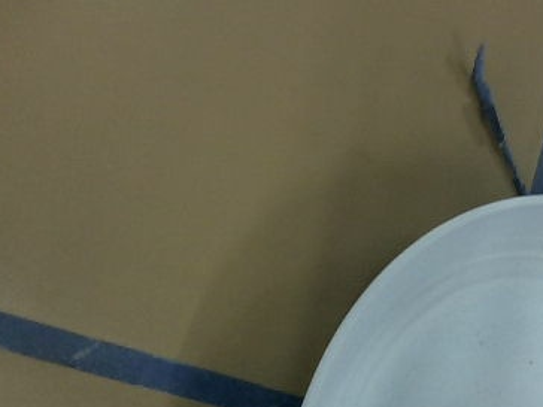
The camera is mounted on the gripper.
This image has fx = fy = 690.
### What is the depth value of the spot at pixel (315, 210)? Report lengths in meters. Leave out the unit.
0.235

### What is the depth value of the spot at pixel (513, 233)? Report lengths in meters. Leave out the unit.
0.233

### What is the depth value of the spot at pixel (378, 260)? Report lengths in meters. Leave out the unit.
0.239

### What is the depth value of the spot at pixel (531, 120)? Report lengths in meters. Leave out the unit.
0.265

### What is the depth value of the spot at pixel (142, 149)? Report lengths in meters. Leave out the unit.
0.222

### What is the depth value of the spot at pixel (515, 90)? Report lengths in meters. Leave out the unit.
0.264

